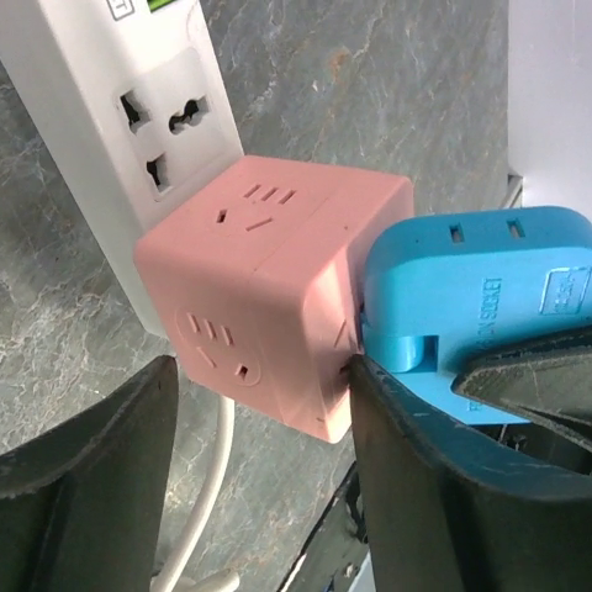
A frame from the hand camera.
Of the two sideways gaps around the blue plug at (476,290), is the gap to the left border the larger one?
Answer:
yes
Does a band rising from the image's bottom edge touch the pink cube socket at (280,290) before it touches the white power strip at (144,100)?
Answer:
yes
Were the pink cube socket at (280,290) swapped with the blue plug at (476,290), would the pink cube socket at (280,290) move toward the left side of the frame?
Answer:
no
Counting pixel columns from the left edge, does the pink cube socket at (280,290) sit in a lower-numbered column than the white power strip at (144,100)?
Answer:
no
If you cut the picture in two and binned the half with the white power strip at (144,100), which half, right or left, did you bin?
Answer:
left
